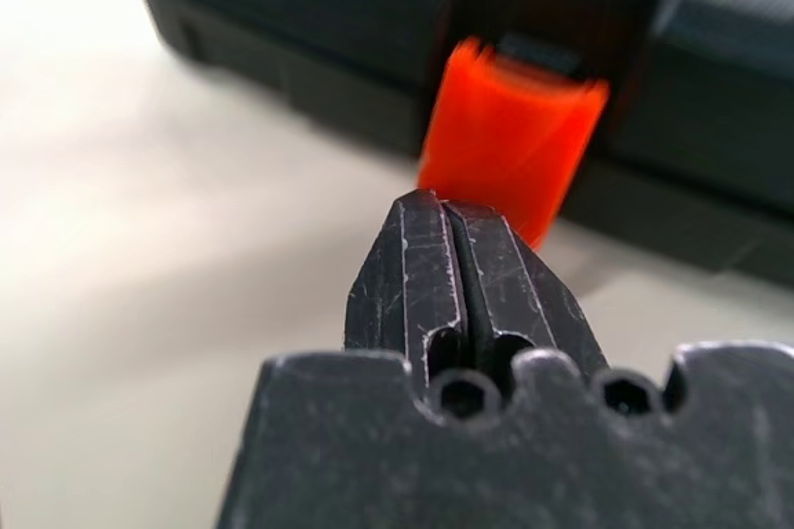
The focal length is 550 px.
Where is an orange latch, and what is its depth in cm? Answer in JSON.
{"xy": [512, 137], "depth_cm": 8.7}
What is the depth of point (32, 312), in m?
0.108
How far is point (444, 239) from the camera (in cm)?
7.7
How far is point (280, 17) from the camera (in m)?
0.121
